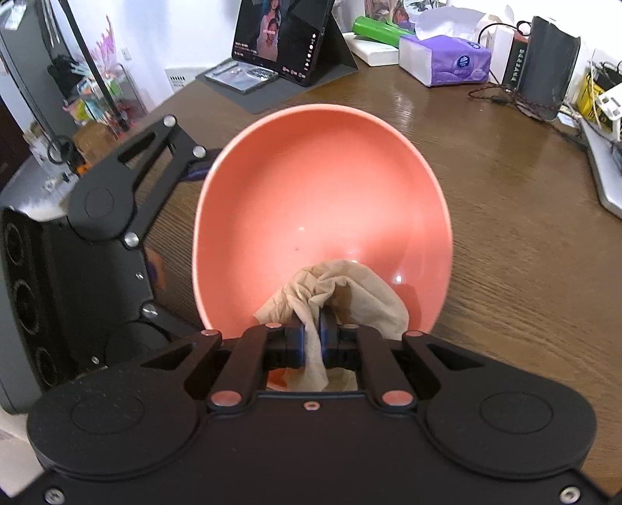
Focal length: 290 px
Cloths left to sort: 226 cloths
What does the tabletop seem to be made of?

It seems to be made of wood or a wood-look material.

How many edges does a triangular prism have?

Nine edges

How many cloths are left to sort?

There are 226 cloths left to sort.

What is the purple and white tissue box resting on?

The tissue box is resting on the brown table.

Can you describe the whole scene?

A black gripper holds a crumpled beige cloth at a salmon-pink bowl on a brown table. Behind the bowl are a propped-up tablet with its screen on, a green tube, a purple and white tissue box and some cables. Other clutter can be seen off to the left.

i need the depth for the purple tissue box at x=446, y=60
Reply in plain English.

I'd estimate 35.4 cm.

